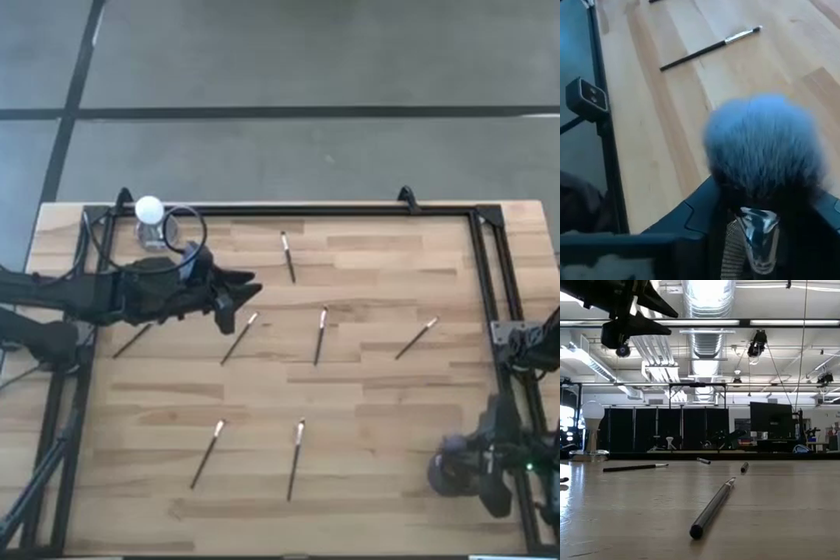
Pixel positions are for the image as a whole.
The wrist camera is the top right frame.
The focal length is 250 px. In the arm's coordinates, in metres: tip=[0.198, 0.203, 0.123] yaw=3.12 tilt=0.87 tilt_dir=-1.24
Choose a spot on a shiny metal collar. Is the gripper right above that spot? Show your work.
Shiny metal collar: at (749, 226)
Spot straight below the gripper: (756, 181)
Offset right in the image ≈ 0.005 m (measured in the arm's xy plane; from this camera angle, the point appears left of the landing spot)
Offset up in the image ≈ -0.022 m
Image right, in the arm's axes = (cos(yaw), sin(yaw)) = (cos(3.12), sin(3.12)) = (-1.000, 0.022)
Image up, in the arm's axes = (-sin(yaw), cos(yaw)) = (-0.022, -1.000)
Move = offset right × image right + offset up × image up = 0.005 × (-1.000, 0.022) + (-0.022) × (-0.022, -1.000) = (-0.005, 0.022) m
New position = tip + move = (0.198, 0.203) + (-0.005, 0.022) = (0.193, 0.225) m
Distance to move = √((-0.005)² + 0.022²) = 0.023 m
Lined up (within 0.02 m)? 0.023 ≥ 0.02, so no
